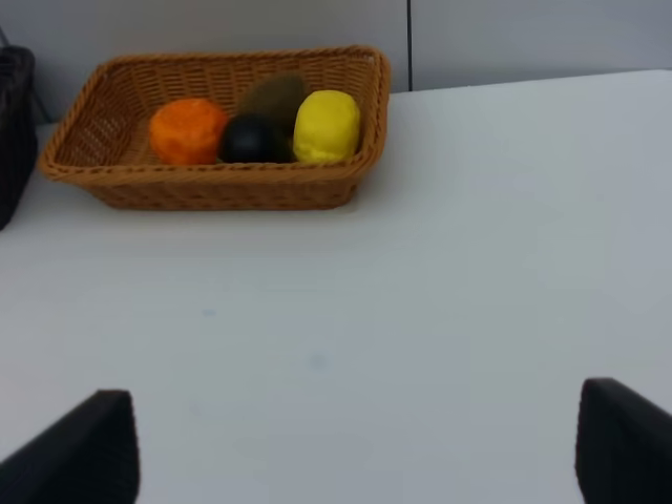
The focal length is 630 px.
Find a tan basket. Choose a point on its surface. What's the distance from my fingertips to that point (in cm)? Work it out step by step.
Where the fingertips would meet: pixel (358, 418), depth ≈ 12.0 cm
Tan basket: pixel (210, 190), depth ≈ 53.6 cm
Forward = object depth − fingertip depth = 53.6 − 12.0 = 41.6 cm
Right of the fingertips ≈ -10.9 cm
Down from the fingertips ≈ -8.6 cm
Total distance = √(forward² + right² + down²) = √(41.6² + (-10.9)² + (-8.6)²) = 43.9 cm
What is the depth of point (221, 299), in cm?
50.0
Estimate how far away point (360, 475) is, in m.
0.391
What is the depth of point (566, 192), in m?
0.541
